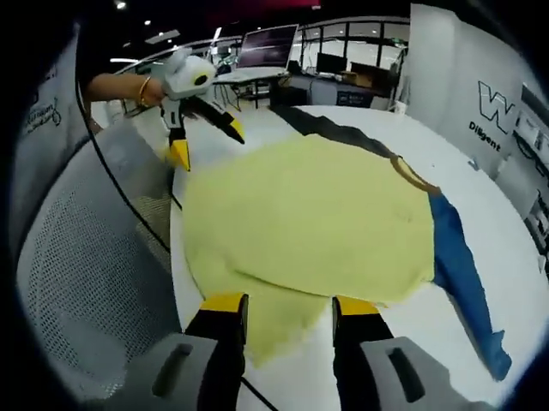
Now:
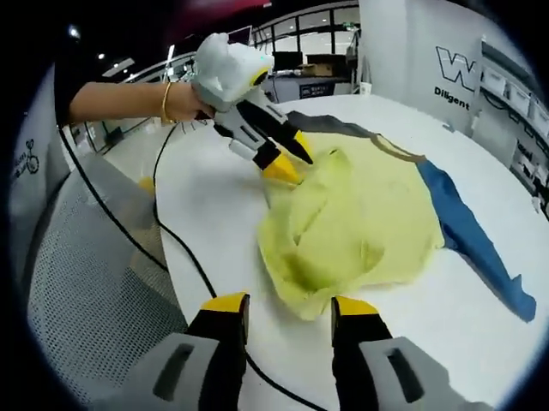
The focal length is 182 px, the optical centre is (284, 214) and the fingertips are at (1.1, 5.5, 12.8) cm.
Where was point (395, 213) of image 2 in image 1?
[391, 237]
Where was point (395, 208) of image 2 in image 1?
[393, 232]
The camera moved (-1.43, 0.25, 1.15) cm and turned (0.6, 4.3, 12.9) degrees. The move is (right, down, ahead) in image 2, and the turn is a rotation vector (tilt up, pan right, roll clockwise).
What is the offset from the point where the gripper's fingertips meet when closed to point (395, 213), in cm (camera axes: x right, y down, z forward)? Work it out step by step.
Match in image 1: (391, 237)
Lens distortion: noticeable, but triangulation still works here
Without the rotation = (391, 237) rotated by (-0.6, -4.3, -12.9) degrees = (376, 216)
Parallax in x = 376 - 395 = -19 px
Pixels from centre = 376 - 284 = 92 px
Depth = (focal length × move right - pixels from centre × move ahead) / parallax = (182 × (-1.43) - 92 × 1.15) / (-19) = (-260.26 - 105.8) / (-19) = -366.06 / (-19) = 19.3 cm
Right of the camera ≈ 13.5 cm
Down from the camera ≈ -0.1 cm
From the fingertips = (right, down, depth) - fingertips = (13.5, -0.1, 19.3) - (1.1, 5.5, 12.8) = (12.4, -5.6, 6.5) cm
Between the fingers? no
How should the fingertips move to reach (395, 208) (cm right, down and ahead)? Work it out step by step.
Match in image 1: (393, 232)
Lens distortion: noticeable, but triangulation still works here
Without the rotation = (393, 232) rotated by (-0.6, -4.3, -12.9) degrees = (377, 211)
Parallax in x = 377 - 395 = -18 px
Pixels from centre = 377 - 284 = 93 px
Depth = (focal length × move right - pixels from centre × move ahead) / parallax = (182 × (-1.43) - 93 × 1.15) / (-18) = (-260.26 - 106.95) / (-18) = -367.21 / (-18) = 20.4 cm
Right of the camera ≈ 14.4 cm
Down from the camera ≈ -0.7 cm
From the fingertips = (right, down, depth) - fingertips = (14.4, -0.7, 20.4) - (1.1, 5.5, 12.8) = (13.3, -6.2, 7.6) cm
Between the fingers? no
